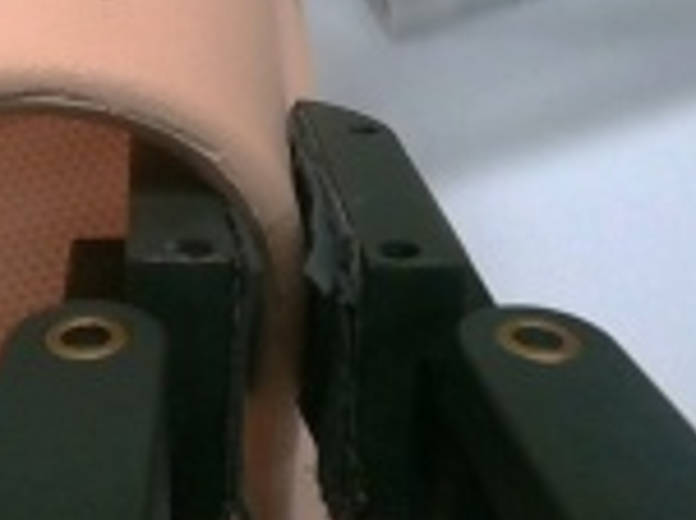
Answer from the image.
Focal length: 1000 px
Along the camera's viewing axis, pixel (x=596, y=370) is 77mm out.
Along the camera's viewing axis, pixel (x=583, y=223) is 205mm out.
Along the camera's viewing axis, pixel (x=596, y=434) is 70mm out.
